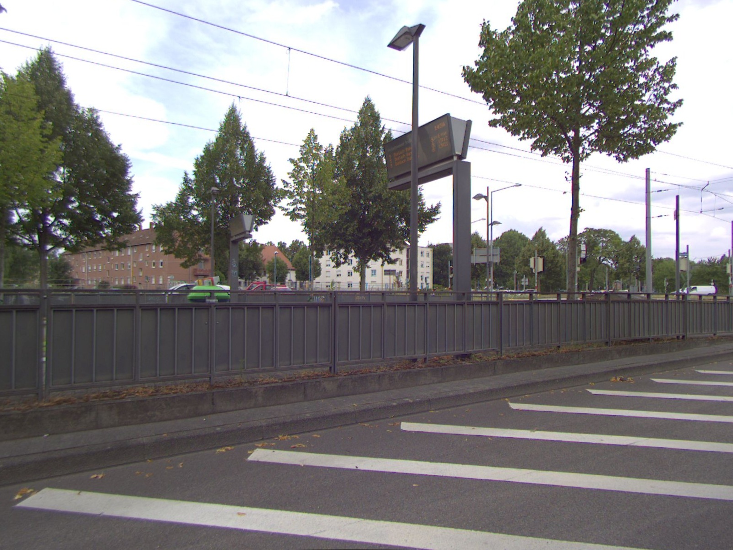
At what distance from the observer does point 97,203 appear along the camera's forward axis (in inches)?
883

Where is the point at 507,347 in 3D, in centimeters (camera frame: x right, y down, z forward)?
(222, 110, 718)

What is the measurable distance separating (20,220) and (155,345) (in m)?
23.7

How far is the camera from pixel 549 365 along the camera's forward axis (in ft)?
23.4

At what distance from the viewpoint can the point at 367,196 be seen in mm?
32745

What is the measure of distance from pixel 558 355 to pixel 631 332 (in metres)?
2.51

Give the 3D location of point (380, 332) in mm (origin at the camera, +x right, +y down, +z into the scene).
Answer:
(167, 698, 5692)

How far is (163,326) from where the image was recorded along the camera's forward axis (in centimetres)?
434

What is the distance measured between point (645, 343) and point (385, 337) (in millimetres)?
6007

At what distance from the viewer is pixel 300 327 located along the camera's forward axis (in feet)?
16.8

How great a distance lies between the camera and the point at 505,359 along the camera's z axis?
22.1ft

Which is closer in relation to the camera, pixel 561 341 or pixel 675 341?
pixel 561 341

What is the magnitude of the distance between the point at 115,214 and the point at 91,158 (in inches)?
120

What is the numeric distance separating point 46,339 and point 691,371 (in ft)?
29.7

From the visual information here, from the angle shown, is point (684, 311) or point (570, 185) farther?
point (684, 311)

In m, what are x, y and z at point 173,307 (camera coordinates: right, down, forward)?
(-1.90, 0.30, 4.38)

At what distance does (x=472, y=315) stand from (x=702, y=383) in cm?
350

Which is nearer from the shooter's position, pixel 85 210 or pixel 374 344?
pixel 374 344

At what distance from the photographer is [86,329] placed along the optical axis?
13.1 ft

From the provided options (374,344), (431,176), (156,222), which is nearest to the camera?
(374,344)

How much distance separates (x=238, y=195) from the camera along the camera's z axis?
1065 inches

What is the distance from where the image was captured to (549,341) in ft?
24.6

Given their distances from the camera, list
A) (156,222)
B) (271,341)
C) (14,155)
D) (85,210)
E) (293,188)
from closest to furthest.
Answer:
(271,341), (14,155), (293,188), (85,210), (156,222)
